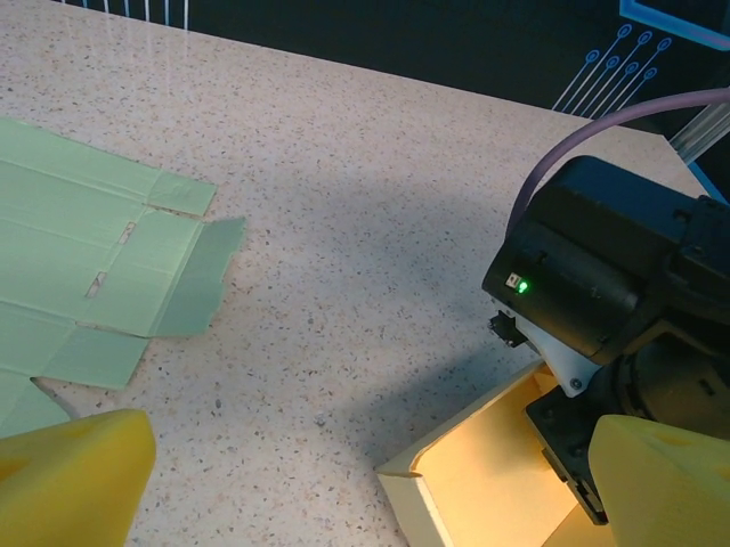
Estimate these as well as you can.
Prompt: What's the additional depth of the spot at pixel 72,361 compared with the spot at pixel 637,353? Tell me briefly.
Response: Around 63 mm deeper.

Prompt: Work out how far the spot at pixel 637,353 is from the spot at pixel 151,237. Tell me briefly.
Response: Estimated: 304 mm.

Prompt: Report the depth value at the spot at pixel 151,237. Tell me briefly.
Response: 316 mm or so.

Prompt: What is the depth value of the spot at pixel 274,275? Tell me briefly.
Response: I'd say 334 mm.

